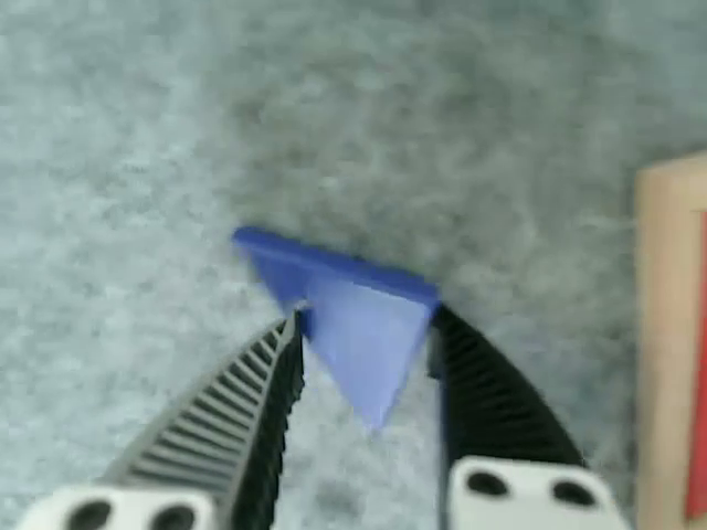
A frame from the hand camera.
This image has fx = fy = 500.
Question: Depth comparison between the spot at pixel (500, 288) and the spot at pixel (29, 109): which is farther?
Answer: The spot at pixel (500, 288).

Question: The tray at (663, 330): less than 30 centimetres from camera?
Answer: Yes.

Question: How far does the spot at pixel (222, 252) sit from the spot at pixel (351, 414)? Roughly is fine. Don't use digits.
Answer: Six centimetres.

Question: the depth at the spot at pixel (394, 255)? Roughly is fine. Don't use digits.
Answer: Thirteen centimetres.

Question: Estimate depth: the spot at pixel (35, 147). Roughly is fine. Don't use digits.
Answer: Eleven centimetres.

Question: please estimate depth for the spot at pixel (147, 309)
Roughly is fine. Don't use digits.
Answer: Thirteen centimetres.

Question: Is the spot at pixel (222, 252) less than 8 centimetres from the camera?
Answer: No.

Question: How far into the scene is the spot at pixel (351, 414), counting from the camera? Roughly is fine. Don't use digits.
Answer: Fourteen centimetres.

